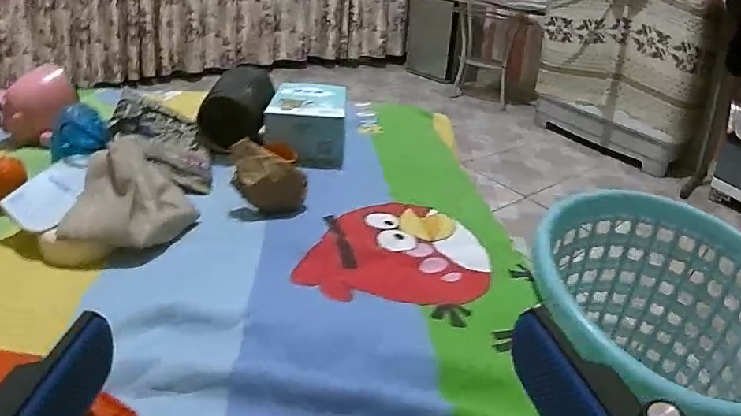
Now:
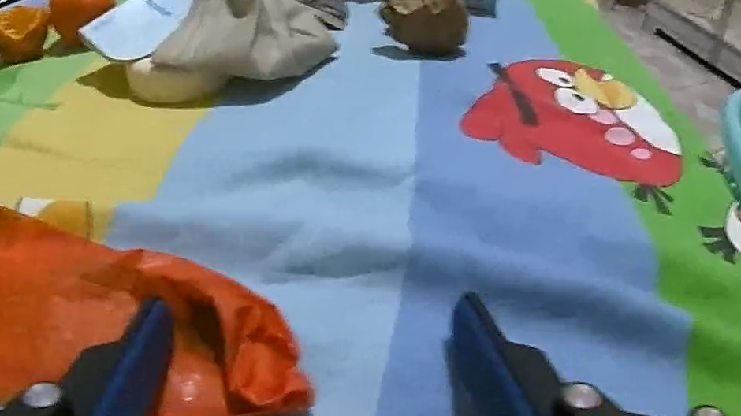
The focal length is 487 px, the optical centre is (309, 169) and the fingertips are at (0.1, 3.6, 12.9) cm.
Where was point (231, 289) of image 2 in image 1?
[107, 402]
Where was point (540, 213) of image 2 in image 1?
[341, 341]
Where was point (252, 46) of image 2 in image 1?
[130, 220]
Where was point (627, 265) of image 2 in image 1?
[410, 372]
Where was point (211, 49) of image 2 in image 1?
[99, 223]
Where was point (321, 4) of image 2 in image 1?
[189, 173]
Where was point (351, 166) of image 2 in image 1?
[199, 315]
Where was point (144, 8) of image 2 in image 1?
[48, 184]
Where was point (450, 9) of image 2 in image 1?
[288, 176]
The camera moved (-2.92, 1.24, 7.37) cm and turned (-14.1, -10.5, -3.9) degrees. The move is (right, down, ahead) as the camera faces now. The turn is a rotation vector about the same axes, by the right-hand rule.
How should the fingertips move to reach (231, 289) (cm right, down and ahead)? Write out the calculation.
Same point in image 1: (107, 402)
Lens distortion: too large to triangulate
Depth: about 11.9 cm
Right of the camera = (x - centre x) * depth / focal length = (231 - 309) * 11.9 / 487 = -1.9 cm
Down from the camera = (y - centre y) * depth / focal length = (289 - 169) * 11.9 / 487 = 2.9 cm
Offset = (right, down, depth) - fingertips = (-1.9, 2.9, 11.9) - (0.1, 3.6, 12.9) = (-2.0, -0.7, -1.0) cm
If I closed now, would that point be between the fingertips? maybe
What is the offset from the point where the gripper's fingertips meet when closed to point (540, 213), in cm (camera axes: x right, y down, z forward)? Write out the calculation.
Same point in image 1: (341, 341)
Lens distortion: too large to triangulate
Depth: about 16.3 cm
Right of the camera: about 8.4 cm
Down from the camera: about 1.6 cm
Offset = (right, down, depth) - fingertips = (8.4, 1.6, 16.3) - (0.1, 3.6, 12.9) = (8.3, -2.0, 3.4) cm
If I closed now, would that point be between the fingertips? no
